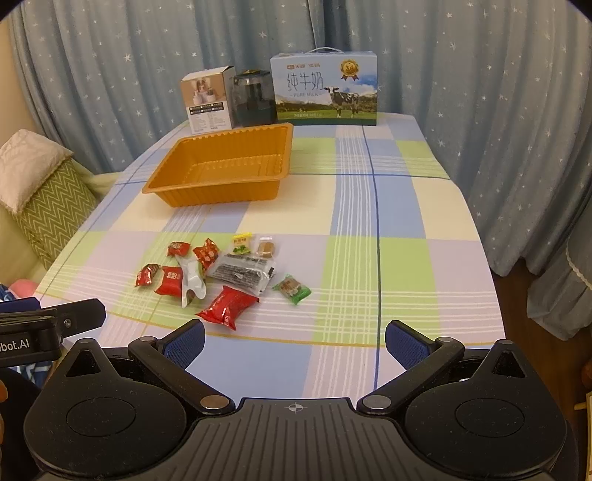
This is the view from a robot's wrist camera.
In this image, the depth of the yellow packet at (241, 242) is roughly 40 centimeters.
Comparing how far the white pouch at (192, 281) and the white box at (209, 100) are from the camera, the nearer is the white pouch.
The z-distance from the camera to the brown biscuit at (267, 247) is 39 centimeters.
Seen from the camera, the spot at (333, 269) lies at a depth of 37 centimeters.
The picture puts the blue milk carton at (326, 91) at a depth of 64 centimeters.
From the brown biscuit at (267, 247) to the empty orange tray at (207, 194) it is 17 centimeters.
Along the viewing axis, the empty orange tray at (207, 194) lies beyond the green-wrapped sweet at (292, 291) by 14 centimeters.
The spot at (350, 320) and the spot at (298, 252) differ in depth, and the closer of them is the spot at (350, 320).
